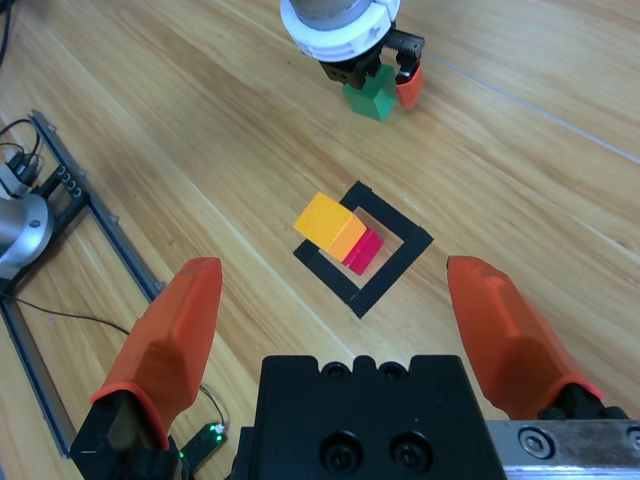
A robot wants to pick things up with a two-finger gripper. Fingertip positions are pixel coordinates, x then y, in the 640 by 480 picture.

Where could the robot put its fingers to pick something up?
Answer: [[318, 262], [355, 205]]

